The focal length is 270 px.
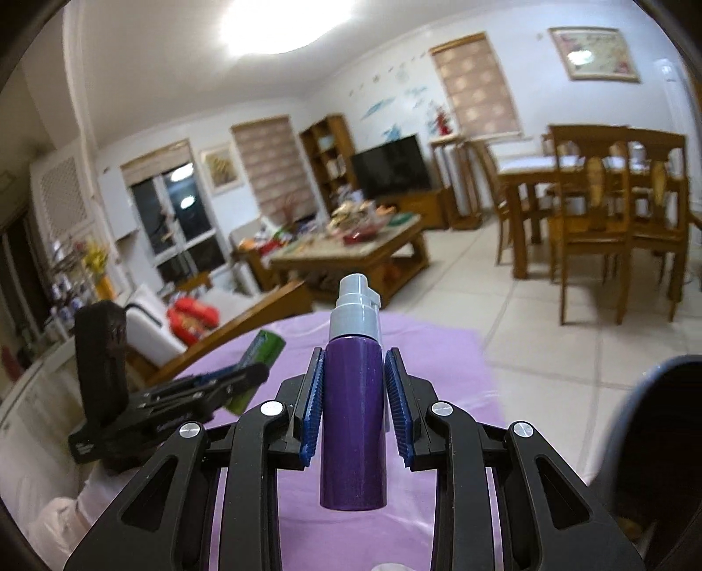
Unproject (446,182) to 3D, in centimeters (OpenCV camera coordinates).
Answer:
(116.0, -140.4, 306.2)

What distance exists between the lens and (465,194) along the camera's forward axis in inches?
114.54

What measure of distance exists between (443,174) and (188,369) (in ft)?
11.048

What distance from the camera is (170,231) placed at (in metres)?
2.971

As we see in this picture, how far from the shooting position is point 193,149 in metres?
2.961

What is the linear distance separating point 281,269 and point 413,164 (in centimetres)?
208.4

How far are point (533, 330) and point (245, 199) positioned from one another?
3.883m

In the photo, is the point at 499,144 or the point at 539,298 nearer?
the point at 539,298

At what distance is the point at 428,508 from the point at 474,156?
11.565 feet

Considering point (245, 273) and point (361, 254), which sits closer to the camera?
point (361, 254)

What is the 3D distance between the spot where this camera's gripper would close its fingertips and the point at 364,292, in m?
0.039

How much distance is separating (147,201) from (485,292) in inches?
155.43

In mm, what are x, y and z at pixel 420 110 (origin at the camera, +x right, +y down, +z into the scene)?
(887, -2459, 2950)

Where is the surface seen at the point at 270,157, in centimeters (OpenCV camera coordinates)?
(-132.9, -217.6, 381.1)

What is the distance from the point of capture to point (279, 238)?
344.4 cm

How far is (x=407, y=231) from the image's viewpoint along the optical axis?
2.103 meters

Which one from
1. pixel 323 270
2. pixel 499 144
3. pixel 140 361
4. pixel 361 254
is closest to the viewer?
pixel 140 361

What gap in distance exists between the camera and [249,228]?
365.0cm

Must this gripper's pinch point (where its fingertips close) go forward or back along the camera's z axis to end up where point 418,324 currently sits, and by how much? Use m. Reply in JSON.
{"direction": "forward", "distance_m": 0.258}

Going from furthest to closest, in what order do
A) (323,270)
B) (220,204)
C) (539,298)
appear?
(220,204) → (323,270) → (539,298)

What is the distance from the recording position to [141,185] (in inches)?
101.49

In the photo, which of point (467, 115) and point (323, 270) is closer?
point (323, 270)

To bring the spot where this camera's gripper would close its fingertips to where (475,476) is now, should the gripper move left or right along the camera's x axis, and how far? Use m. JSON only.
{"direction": "right", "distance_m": 0.029}

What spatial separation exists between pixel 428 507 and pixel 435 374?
0.155 meters

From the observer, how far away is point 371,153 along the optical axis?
343.3cm

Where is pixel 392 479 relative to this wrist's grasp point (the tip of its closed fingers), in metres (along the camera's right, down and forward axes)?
(0.031, 0.120, 0.061)

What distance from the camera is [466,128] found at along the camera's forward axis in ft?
8.977
